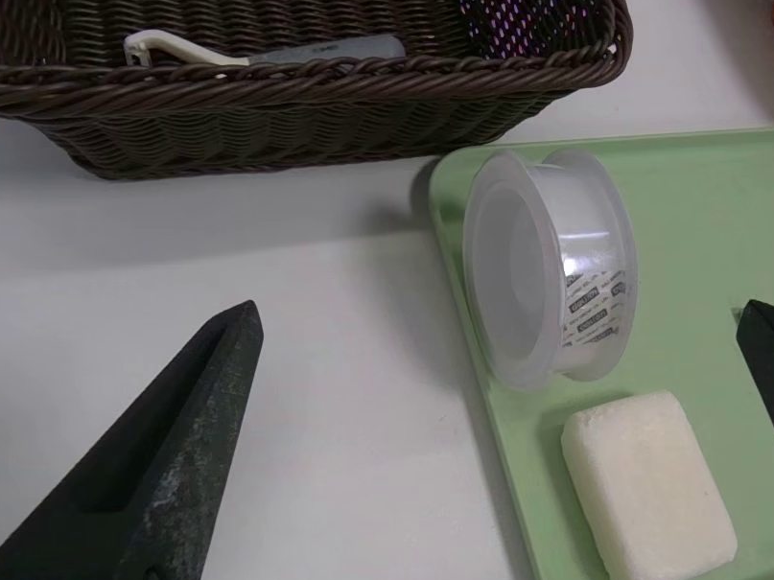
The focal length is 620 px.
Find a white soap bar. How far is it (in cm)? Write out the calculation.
Pixel: (639, 471)
Edges: (585, 514), (708, 467)
Apparent span = sqrt((708 - 585)^2 + (514 - 467)^2) = 132 px
True span ≈ 6.2 cm
Distance from the camera = focal length * true span / apparent span = 620 * 6.2 / 132 = 29.1 cm
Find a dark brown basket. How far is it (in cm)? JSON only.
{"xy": [38, 41], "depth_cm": 29.7}
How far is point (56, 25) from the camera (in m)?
0.328
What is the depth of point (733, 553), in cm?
28.0
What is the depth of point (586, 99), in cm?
40.9
